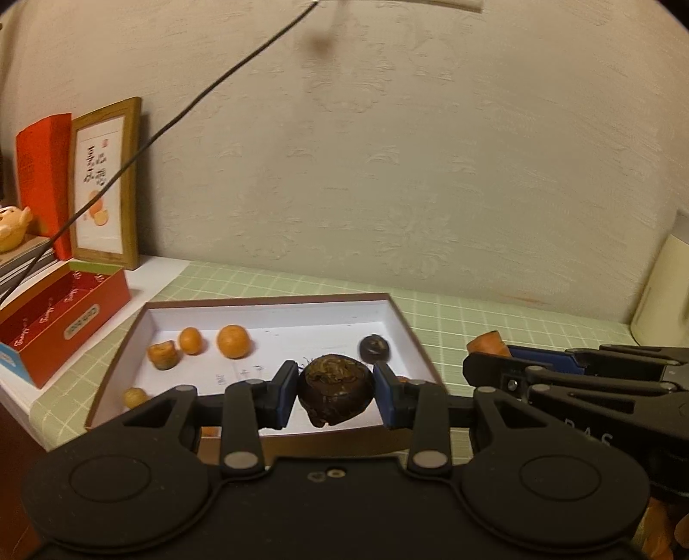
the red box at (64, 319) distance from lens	11.7 inches.
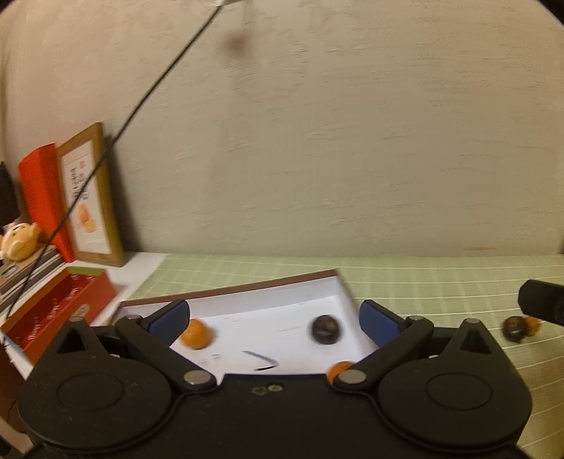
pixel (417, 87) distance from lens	12.1 inches.
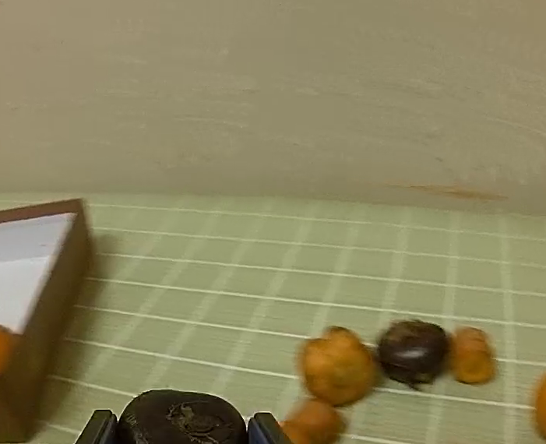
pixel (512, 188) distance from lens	17.7 inches.
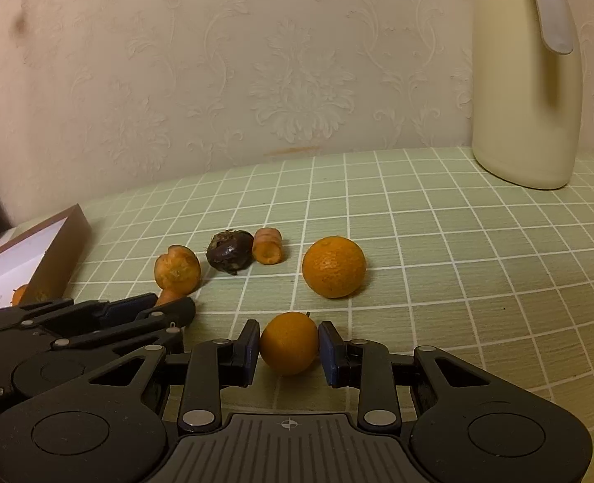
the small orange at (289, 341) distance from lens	5.0 inches.
